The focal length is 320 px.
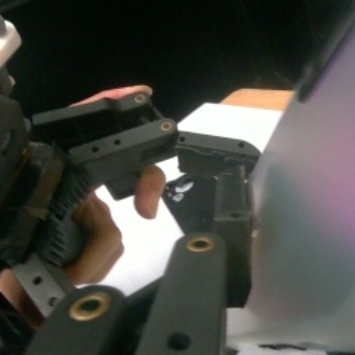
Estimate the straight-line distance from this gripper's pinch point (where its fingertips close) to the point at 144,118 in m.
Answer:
0.076

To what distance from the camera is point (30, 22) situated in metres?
0.987

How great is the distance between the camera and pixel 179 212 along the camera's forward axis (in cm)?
42.4

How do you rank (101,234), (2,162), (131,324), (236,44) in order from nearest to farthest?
(131,324), (2,162), (101,234), (236,44)

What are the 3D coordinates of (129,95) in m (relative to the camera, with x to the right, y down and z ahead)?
(-0.023, -0.041, 0.164)

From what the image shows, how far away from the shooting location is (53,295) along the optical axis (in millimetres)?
121

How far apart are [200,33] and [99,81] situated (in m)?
0.530

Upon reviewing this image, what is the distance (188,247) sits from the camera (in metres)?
0.070

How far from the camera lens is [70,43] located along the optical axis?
1.075 m

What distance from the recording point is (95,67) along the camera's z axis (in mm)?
1141

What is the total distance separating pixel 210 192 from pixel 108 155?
28.8 cm

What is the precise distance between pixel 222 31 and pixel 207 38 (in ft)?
0.330

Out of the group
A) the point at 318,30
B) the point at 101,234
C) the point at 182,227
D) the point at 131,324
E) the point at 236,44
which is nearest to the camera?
the point at 131,324

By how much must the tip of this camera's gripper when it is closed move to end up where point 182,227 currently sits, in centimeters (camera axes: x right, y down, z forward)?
(-1.8, 5.5, 29.1)

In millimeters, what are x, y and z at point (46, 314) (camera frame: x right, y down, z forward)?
(-45, 47, 119)

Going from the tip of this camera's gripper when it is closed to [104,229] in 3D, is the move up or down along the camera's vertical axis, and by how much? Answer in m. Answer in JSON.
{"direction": "down", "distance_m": 0.025}

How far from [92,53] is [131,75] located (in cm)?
15.9

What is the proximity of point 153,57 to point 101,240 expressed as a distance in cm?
119.5

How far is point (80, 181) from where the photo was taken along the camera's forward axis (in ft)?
0.492

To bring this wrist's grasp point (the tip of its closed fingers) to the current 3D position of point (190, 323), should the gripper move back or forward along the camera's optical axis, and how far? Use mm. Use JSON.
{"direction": "back", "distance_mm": 58}

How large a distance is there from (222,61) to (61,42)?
0.747m

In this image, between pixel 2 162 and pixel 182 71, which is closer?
pixel 2 162

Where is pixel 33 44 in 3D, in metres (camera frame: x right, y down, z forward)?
(-0.415, -0.388, 1.006)

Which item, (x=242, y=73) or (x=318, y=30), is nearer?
(x=318, y=30)

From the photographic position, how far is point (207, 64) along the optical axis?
4.813 feet

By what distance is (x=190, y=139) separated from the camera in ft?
0.486
